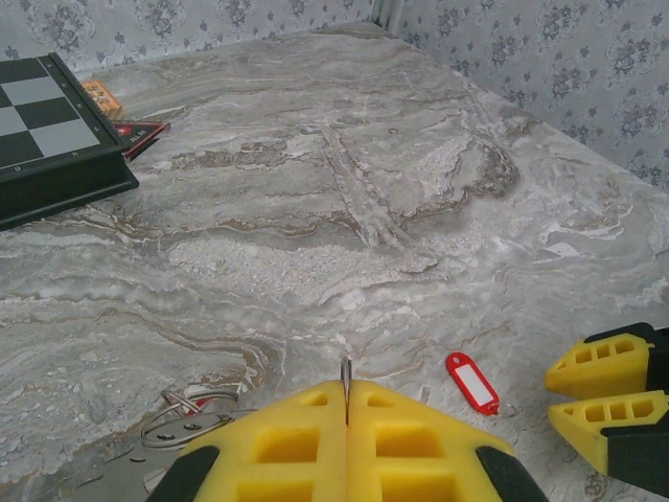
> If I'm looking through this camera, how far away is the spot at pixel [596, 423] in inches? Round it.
9 inches
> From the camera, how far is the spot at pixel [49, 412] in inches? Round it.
9 inches
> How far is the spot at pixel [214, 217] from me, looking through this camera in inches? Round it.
14 inches
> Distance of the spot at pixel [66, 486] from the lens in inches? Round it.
8 inches
